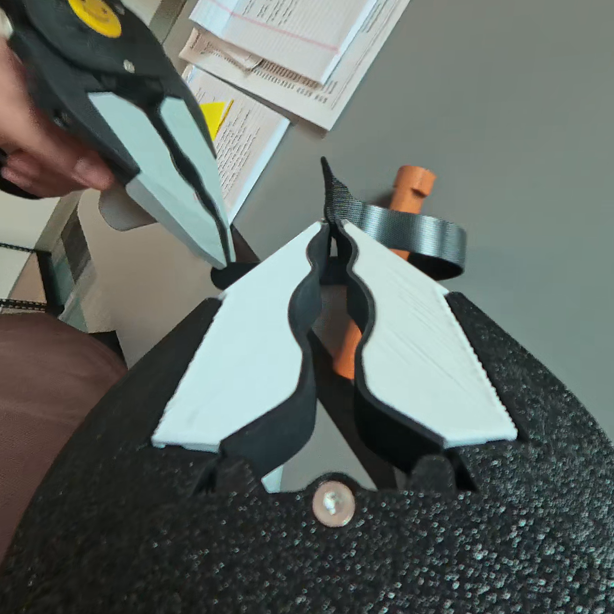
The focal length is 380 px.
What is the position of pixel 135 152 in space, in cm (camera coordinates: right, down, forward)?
(-8.2, -7.7, 18.1)

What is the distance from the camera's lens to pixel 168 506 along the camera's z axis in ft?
0.198

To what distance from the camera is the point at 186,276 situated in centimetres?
34.6

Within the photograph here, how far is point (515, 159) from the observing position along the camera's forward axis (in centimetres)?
17.4

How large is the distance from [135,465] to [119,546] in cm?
1.4

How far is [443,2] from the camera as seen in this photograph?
8.20 inches

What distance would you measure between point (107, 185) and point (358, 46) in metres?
0.193

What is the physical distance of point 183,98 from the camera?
219 millimetres

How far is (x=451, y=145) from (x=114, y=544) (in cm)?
21.5

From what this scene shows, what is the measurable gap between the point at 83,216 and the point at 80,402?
304mm

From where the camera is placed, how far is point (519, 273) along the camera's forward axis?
6.67 inches

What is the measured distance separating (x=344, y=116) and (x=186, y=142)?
11.0 cm

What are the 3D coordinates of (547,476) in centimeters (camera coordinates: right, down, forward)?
(3.8, 2.6, 6.0)

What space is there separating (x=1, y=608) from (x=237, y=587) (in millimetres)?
29

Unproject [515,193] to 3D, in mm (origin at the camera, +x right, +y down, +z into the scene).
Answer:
(104, -57, 173)

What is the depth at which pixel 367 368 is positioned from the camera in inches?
3.08

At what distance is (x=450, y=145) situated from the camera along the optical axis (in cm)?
19.7

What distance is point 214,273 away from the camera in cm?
22.5
